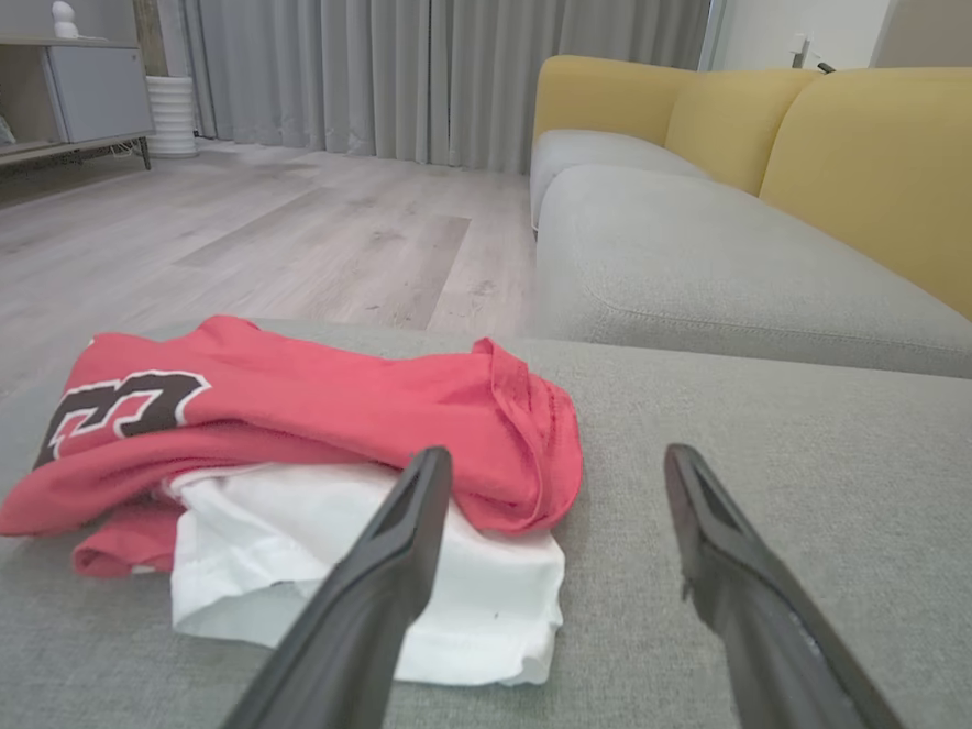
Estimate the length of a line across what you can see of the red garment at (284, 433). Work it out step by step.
True size ≈ 21.3 cm
Endpoints: (38, 460), (570, 402)
Apparent size = √((570 − 38)² + (460 − 402)²) = 535 px
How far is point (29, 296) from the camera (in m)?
1.168
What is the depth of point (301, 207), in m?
2.093
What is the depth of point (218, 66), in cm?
303.7
